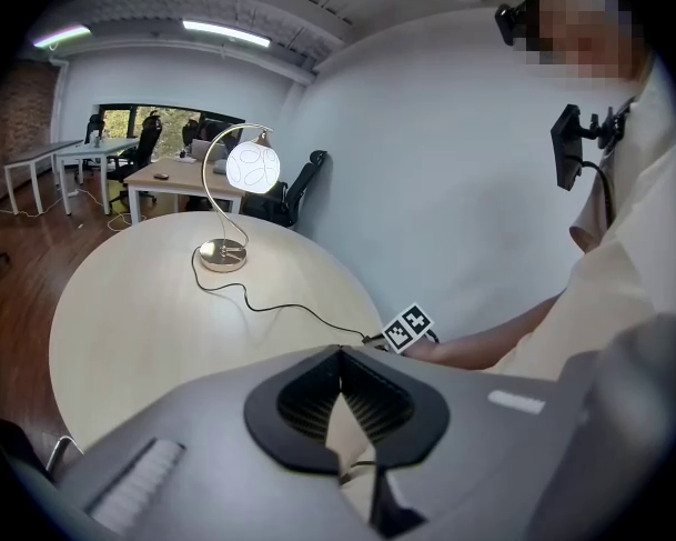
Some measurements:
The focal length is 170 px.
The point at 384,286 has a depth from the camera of 38.3 in.
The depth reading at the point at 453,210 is 26.1 in.
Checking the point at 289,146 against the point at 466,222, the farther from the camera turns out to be the point at 289,146.
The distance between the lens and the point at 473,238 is 23.6 in.
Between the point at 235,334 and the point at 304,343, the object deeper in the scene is the point at 304,343.
